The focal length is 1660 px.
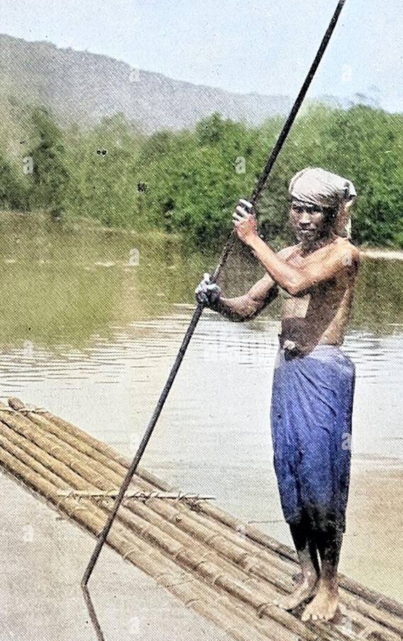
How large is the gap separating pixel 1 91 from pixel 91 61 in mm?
360

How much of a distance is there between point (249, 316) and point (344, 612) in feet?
3.57

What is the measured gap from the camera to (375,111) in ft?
20.1

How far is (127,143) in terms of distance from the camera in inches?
251

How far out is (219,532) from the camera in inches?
248

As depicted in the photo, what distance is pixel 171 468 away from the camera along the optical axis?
251 inches

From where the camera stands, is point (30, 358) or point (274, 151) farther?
point (30, 358)

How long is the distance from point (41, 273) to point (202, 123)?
90 centimetres

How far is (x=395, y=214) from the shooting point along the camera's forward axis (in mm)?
6273

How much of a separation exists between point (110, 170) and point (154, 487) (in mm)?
1247

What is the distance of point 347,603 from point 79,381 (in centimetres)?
142

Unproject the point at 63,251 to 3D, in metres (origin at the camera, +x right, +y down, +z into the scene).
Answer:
(-0.55, -0.27, 6.58)

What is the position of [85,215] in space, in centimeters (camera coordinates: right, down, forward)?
(-46, -41, 654)

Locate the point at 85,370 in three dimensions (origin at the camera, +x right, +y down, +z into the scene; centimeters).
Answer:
(-46, 20, 651)

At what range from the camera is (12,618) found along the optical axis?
5869 mm

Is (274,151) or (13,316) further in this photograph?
(13,316)

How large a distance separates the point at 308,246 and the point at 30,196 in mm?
1424

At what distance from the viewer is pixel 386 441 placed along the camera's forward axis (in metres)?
6.15

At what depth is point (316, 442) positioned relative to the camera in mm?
5617

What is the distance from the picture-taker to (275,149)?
18.1ft
